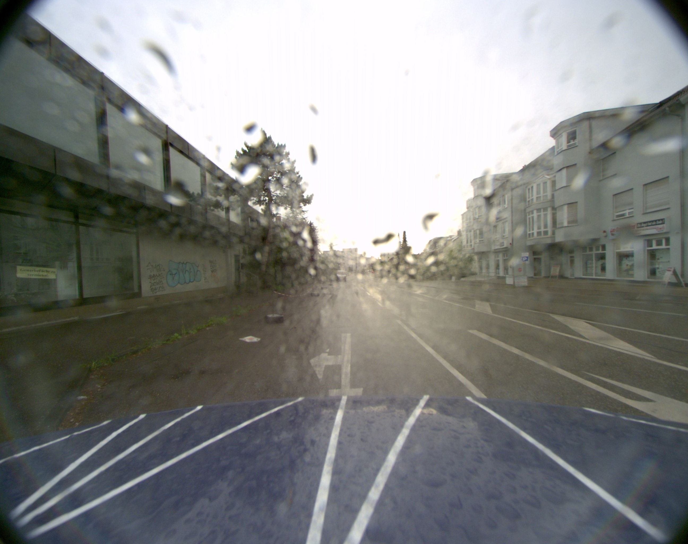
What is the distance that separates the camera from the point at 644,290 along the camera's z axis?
41.8 feet

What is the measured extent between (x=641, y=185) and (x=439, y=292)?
13.1 m

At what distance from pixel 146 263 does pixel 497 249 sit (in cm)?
3078

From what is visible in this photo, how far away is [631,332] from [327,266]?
40831 mm

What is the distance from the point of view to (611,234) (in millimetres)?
16326

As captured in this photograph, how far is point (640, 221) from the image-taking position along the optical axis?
14.5 metres

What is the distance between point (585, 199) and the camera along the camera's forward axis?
1743cm

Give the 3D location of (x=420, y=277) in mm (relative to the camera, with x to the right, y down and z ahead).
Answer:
(13741, 593, 44208)

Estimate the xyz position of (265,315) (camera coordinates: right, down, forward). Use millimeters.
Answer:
(-3235, 1666, 9827)

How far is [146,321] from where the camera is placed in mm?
7887

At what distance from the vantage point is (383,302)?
12.9 m

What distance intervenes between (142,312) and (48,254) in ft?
11.4

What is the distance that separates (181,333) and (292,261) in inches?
671

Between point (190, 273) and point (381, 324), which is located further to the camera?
point (190, 273)

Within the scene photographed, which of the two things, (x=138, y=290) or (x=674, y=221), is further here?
(x=674, y=221)

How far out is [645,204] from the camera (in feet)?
46.9

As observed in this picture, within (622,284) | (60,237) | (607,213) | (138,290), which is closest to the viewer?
(60,237)

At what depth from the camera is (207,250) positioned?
1458 cm

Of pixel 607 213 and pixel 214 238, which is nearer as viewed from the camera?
pixel 214 238

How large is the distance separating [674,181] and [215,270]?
26.1 meters

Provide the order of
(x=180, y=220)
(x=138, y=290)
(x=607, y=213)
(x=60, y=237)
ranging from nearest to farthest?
(x=60, y=237) → (x=138, y=290) → (x=180, y=220) → (x=607, y=213)

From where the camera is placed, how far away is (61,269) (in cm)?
711

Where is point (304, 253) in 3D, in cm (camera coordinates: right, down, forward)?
(-505, -262, 2953)
